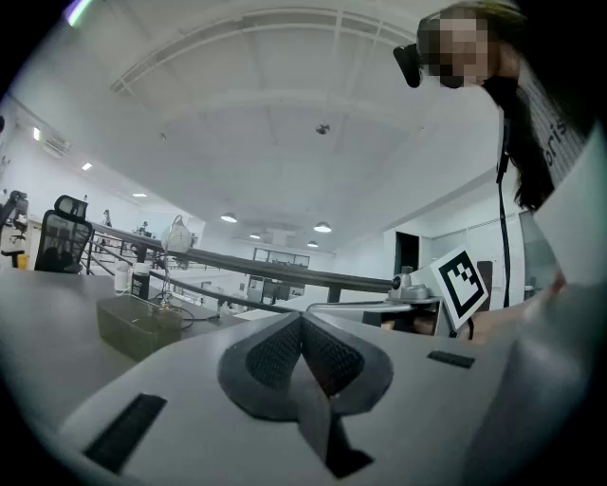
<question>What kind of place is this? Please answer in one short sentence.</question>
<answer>It looks like a large, bright indoor workspace with white walls.</answer>
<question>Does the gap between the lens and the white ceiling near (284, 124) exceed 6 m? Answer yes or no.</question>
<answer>No.</answer>
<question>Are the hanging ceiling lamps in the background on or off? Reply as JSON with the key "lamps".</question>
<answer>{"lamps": "on"}</answer>
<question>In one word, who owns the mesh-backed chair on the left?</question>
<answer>Unknown</answer>
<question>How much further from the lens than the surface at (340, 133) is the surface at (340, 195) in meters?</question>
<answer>Roughly 1.7 m farther from the camera.</answer>
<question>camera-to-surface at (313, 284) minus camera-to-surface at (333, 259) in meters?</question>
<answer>I'd say -5.6 m.</answer>
